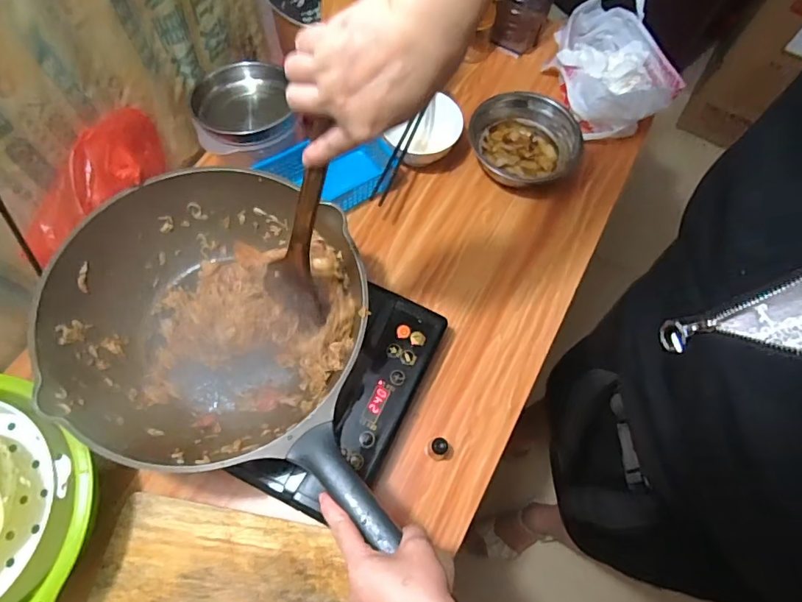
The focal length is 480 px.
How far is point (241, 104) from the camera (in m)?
0.658
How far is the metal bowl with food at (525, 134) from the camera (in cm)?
75.3
